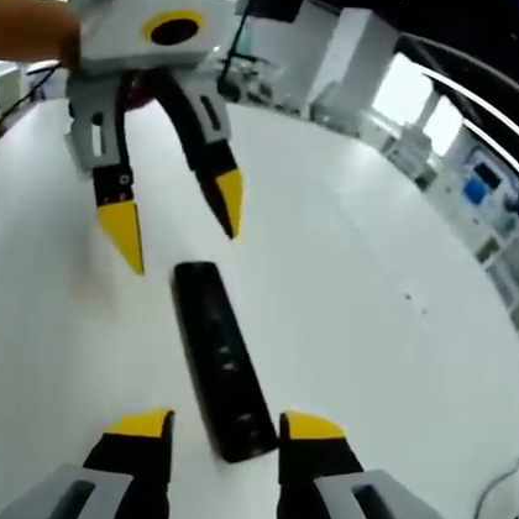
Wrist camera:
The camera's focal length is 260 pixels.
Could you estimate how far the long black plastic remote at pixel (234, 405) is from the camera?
roughly 16 centimeters
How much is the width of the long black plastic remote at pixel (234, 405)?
roughly 4 centimeters
